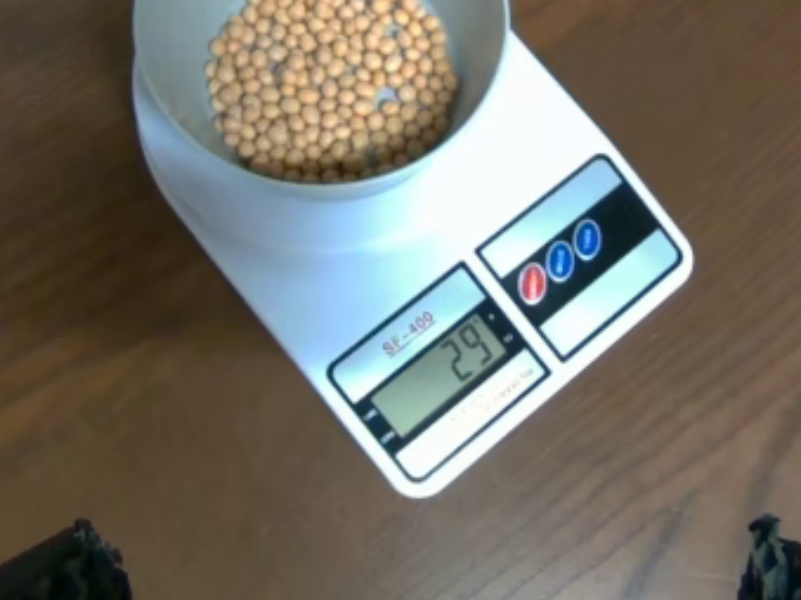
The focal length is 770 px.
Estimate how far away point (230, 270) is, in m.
0.288
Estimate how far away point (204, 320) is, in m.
0.306
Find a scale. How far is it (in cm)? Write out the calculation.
Position in the image: (445, 282)
Edge pixels: (222, 268), (514, 39)
Size in pixels = sqrt((514 - 222)**2 + (268 - 39)**2) = 371 px
Real size ~ 13.4 cm
Depth = focal length * real size / size in pixels = 770 * 13.4 / 371 = 27.8 cm
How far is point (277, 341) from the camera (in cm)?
30.6
